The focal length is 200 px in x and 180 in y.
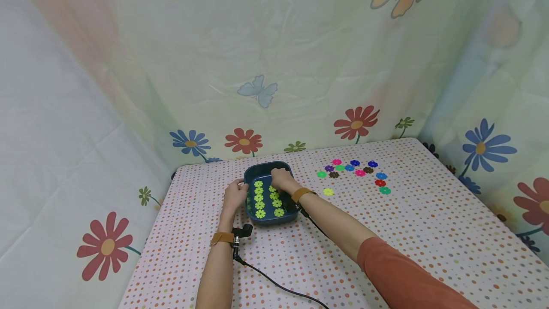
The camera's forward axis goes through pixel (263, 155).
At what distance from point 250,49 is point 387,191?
0.622 m

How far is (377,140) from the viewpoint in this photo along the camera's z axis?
83.9 centimetres

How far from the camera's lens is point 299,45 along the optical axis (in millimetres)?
541

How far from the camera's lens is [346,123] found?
74.9 cm

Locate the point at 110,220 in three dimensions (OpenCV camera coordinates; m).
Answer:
(-0.414, 0.194, 0.550)

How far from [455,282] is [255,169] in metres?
0.604

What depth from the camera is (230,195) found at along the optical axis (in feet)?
1.972

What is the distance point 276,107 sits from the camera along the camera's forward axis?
691mm

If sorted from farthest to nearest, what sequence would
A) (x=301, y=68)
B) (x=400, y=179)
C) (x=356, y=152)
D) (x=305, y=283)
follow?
(x=356, y=152)
(x=400, y=179)
(x=301, y=68)
(x=305, y=283)

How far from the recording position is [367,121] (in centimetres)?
74.8

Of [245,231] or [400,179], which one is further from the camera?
[400,179]

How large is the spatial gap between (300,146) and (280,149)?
3.19 inches

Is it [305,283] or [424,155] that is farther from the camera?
[424,155]

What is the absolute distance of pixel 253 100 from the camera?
662mm

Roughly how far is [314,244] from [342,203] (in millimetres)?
171

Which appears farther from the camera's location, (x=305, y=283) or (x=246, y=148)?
(x=246, y=148)

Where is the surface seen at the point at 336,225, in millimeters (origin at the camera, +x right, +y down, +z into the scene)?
(148, 159, 415)

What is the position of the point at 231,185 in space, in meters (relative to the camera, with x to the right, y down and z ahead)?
(-0.099, 0.105, 0.630)

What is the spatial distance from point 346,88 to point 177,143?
2.159 feet

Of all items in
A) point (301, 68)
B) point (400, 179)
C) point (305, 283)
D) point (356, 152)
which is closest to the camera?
point (305, 283)

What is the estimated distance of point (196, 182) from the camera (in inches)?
32.87

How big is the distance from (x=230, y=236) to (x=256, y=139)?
0.421 m

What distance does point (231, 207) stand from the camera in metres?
0.564
